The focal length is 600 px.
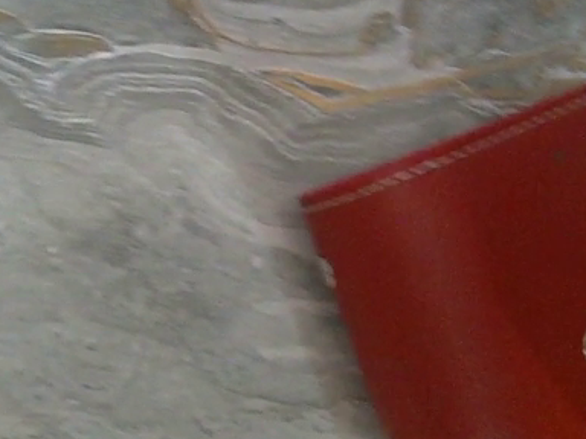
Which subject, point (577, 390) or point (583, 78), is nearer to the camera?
point (577, 390)

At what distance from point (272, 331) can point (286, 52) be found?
0.059m

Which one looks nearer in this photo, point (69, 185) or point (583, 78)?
point (69, 185)

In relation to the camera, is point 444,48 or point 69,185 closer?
point 69,185

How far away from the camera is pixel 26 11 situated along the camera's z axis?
0.384 ft

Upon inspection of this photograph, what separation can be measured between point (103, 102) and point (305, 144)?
0.042m

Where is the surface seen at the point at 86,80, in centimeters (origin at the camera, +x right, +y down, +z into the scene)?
(-4.1, -2.7, 11.9)

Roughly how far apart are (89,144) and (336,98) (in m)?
0.052

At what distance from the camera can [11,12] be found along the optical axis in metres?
0.117

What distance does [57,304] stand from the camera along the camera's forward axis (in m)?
0.116

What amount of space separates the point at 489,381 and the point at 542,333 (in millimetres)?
15

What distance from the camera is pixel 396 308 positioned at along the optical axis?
0.376 feet

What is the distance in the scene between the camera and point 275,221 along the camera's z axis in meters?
0.127

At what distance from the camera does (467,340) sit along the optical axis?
4.53 inches

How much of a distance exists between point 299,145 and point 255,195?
1.4 centimetres

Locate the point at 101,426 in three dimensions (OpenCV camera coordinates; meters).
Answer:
(-0.039, 0.042, 0.116)

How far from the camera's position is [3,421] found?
0.367 ft

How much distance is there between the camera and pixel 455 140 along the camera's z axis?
0.116 metres

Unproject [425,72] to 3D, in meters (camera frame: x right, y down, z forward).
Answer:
(0.029, -0.032, 0.137)

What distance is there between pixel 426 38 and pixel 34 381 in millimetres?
110

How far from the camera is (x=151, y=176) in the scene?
0.398 ft
